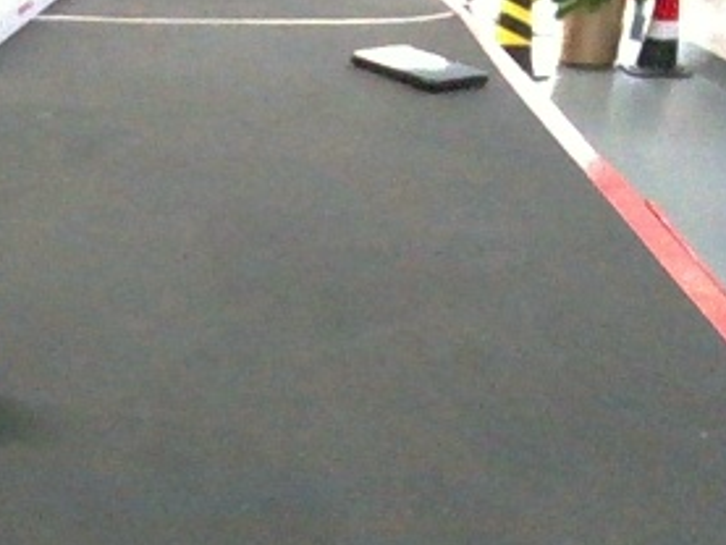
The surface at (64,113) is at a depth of 105.2 cm.
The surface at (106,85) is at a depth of 116.5 cm.
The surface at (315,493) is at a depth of 48.8 cm.
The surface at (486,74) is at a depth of 121.9 cm.
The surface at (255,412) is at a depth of 55.4 cm.
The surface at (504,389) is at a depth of 59.8 cm.
